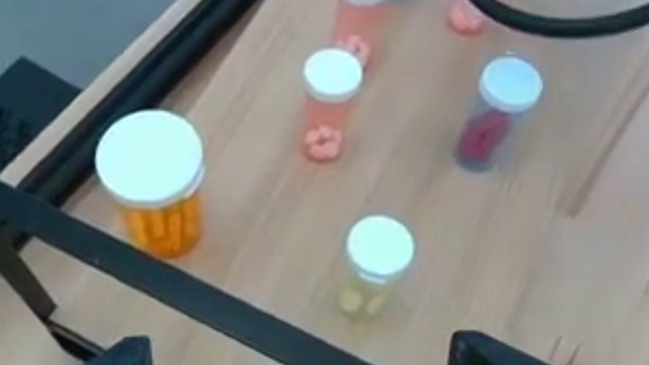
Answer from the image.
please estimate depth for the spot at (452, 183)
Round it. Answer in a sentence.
Along the camera's viewing axis, the spot at (452, 183) is 38 centimeters out.
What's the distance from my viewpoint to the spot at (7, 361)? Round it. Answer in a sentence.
The distance between the lens and the spot at (7, 361) is 35 centimeters.
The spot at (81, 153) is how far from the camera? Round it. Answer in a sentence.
The distance between the lens and the spot at (81, 153) is 40 centimeters.
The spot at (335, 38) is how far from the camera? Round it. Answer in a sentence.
Measured from the camera, the spot at (335, 38) is 40 centimeters away.
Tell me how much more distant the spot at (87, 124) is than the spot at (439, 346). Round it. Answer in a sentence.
From the camera, the spot at (87, 124) is more distant than the spot at (439, 346) by 8 centimeters.
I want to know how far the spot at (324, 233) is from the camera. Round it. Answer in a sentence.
In camera coordinates, the spot at (324, 233) has a depth of 36 centimeters.
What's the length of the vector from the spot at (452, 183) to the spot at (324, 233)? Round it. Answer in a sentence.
distance from the spot at (452, 183) to the spot at (324, 233) is roughly 7 centimeters
